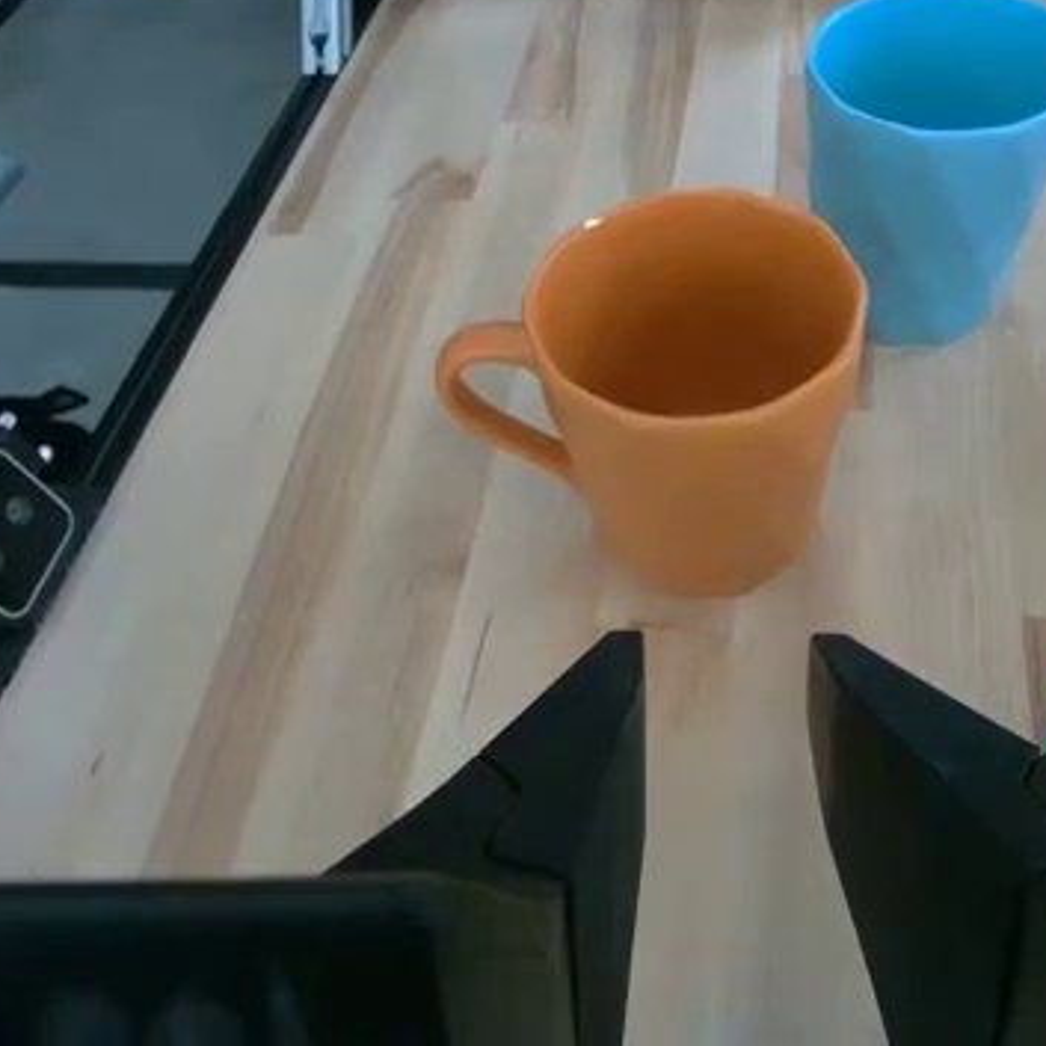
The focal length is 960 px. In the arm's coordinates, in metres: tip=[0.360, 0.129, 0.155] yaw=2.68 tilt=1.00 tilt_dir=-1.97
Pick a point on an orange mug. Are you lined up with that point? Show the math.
Orange mug: at (685, 339)
Going straight down, the gripper lands at: (769, 974)
Error right in the image ≈ -0.014 m
Error up in the image ≈ 0.167 m
Image right, in the arm's axes = (cos(yaw), sin(yaw)) = (cos(2.68), sin(2.68)) = (-0.895, 0.445)
Image up, in the arm's axes = (-sin(yaw), cos(yaw)) = (-0.445, -0.895)
Move = error right * image right + error up * image up = -0.014 * (-0.895, 0.445) + 0.167 * (-0.445, -0.895) = (-0.062, -0.156) m
Target = tip + move = (0.360, 0.129) + (-0.062, -0.156) = (0.298, -0.027) m
Distance to move = sqrt((-0.062)^2 + (-0.156)^2) = 0.168 m
Lined up (within 0.02 m)? 0.168 >= 0.02, so no
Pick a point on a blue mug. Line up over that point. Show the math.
Blue mug: at (949, 63)
Going straight down, the gripper lands at: (769, 974)
Error right in the image ≈ 0.082 m
Error up in the image ≈ 0.273 m
Image right, in the arm's axes = (cos(yaw), sin(yaw)) = (cos(2.68), sin(2.68)) = (-0.895, 0.445)
Image up, in the arm's axes = (-sin(yaw), cos(yaw)) = (-0.445, -0.895)
Move = error right * image right + error up * image up = 0.082 * (-0.895, 0.445) + 0.273 * (-0.445, -0.895) = (-0.195, -0.208) m
Target = tip + move = (0.360, 0.129) + (-0.195, -0.208) = (0.165, -0.079) m
Distance to move = sqrt((-0.195)^2 + (-0.208)^2) = 0.285 m
Lined up already (within 0.02 m)? 0.285 >= 0.02, so no
